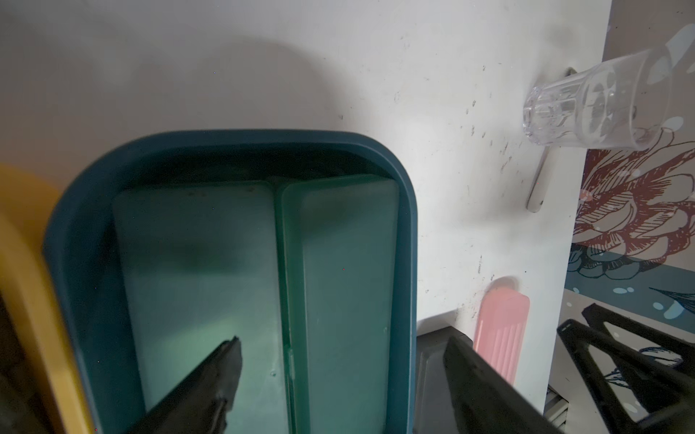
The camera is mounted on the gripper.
Query: Is the gripper currently to the right of the pink pencil case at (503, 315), so that it must move left?
Result: nope
Query: How far in front of the end effector tip, along its axis, is the pink pencil case, in millimetres?
Result: 153
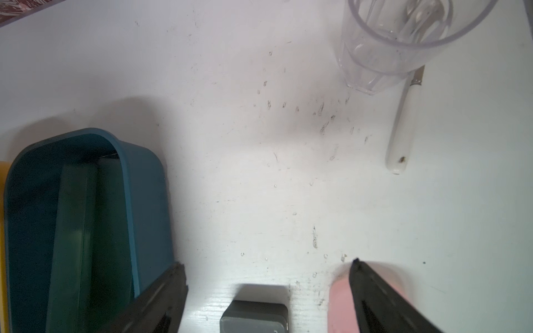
Query: Is the gripper currently to the right of the blue tub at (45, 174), so that it must move left?
Result: yep
Query: How far in front of the end effector tip, along its axis, is the blue tub, in millimetres?
Result: 131
